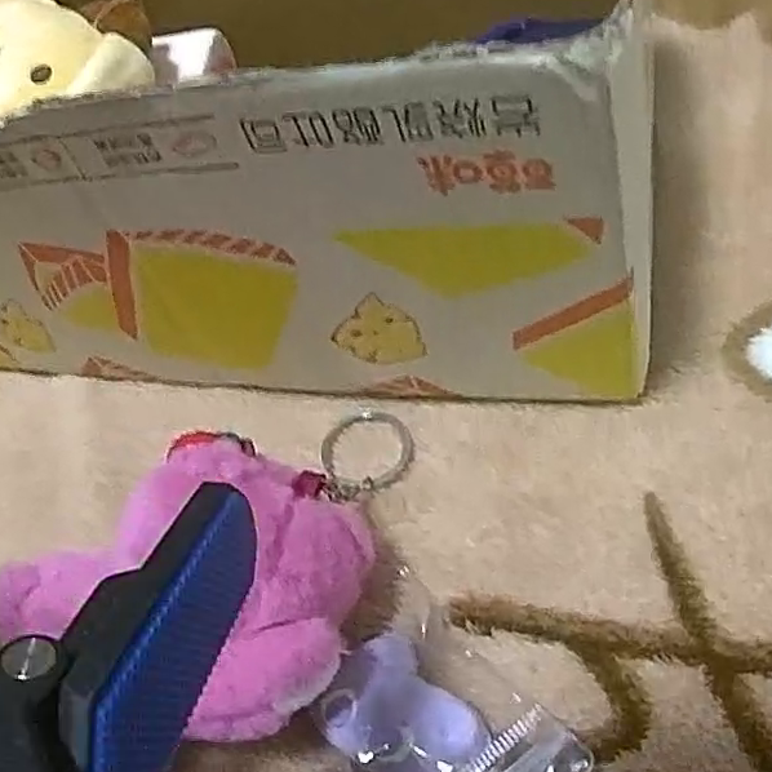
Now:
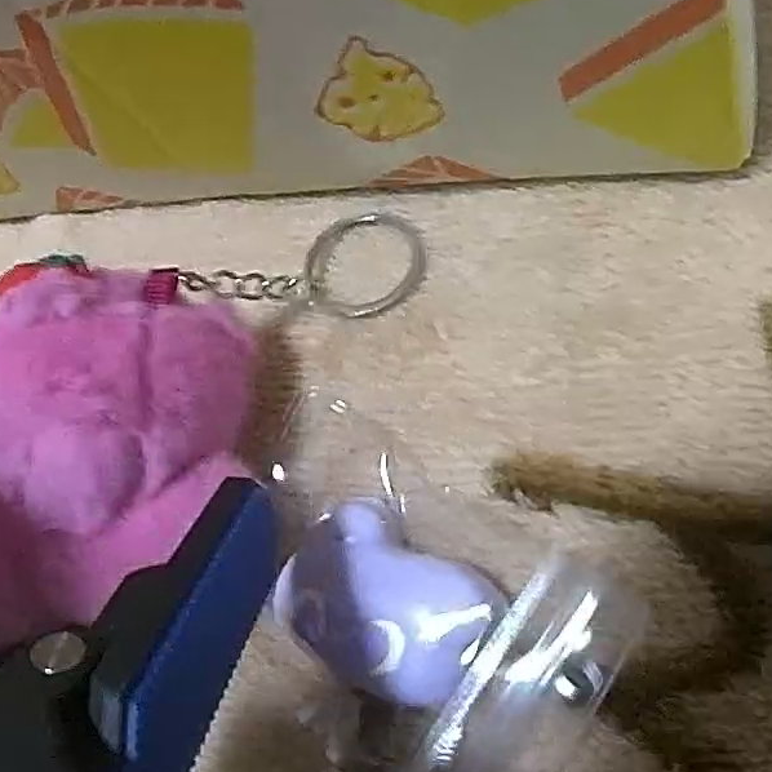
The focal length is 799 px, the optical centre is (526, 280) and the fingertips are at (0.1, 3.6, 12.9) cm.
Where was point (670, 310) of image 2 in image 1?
[581, 498]
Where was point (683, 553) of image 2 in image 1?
[584, 664]
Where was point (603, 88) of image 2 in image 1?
[542, 342]
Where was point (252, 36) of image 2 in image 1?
[296, 283]
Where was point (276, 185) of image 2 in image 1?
[283, 382]
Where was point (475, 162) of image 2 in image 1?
[442, 383]
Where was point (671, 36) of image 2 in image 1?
[592, 313]
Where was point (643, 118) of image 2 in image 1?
[568, 363]
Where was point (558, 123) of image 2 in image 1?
[507, 362]
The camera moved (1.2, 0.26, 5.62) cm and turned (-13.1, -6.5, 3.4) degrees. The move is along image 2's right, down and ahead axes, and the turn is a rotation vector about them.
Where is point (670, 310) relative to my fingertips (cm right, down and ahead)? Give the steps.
In image 1: (581, 498)
Lens distortion: small
With the camera's turn undone = (581, 498) rotated by (13.1, 6.5, -3.4) degrees = (677, 306)
Disparity in x = 677 - 670 = 7 px, too small to triangulate
Estimated depth ≈ 13.9 cm
Right of the camera = (x - centre x) · depth / focal length = (670 - 526) · 13.9 / 799 = 2.5 cm
Down from the camera = (y - centre y) · depth / focal length = (310 - 280) · 13.9 / 799 = 0.5 cm
From the fingertips = (right, down, depth) - fingertips = (2.5, 0.5, 13.9) - (0.1, 3.6, 12.9) = (2.4, -3.1, 1.0) cm
If I closed now, would that point be between the fingertips? no
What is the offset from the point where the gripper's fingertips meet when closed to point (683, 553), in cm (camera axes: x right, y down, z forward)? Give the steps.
In image 1: (584, 664)
Lens distortion: too large to triangulate
Estimated depth ≈ 11.9 cm
Right of the camera ≈ 2.5 cm
Down from the camera ≈ 4.3 cm
From the fingertips = (right, down, depth) - fingertips = (2.5, 4.3, 11.9) - (0.1, 3.6, 12.9) = (2.4, 0.7, -1.0) cm
If I closed now, would that point be between the fingertips? maybe
